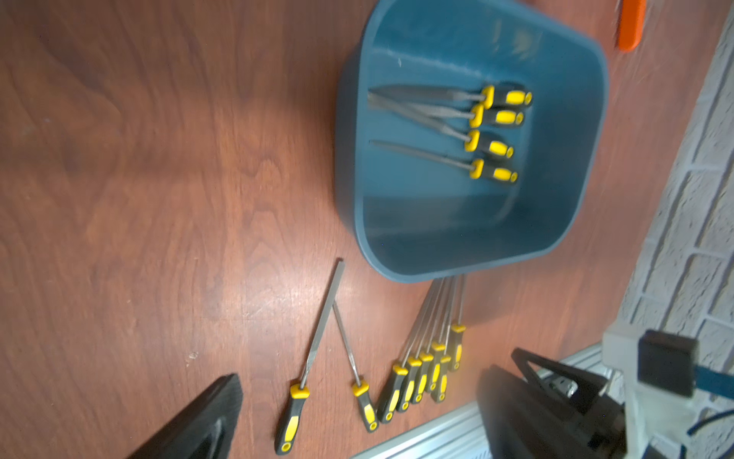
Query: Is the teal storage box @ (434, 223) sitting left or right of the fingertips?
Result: right
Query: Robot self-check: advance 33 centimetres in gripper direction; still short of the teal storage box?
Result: no
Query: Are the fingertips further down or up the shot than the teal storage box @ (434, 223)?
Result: down
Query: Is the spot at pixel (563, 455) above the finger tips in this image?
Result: no
